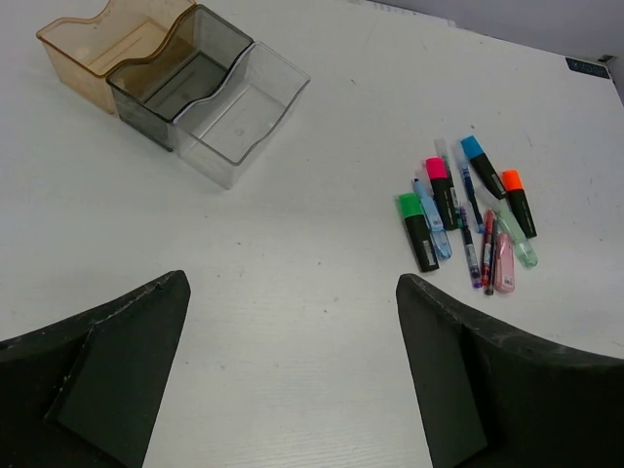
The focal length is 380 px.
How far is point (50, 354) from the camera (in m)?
0.072
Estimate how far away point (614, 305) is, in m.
0.554
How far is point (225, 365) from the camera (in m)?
0.380
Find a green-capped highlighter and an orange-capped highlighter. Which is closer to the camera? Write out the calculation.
Green-capped highlighter: at (410, 207), depth ≈ 49.4 cm
Orange-capped highlighter: at (512, 182), depth ≈ 56.3 cm
Compare the depths: 49.4 < 56.3
Closer to the camera: green-capped highlighter
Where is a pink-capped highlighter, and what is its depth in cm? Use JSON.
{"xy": [505, 278], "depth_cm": 49.9}
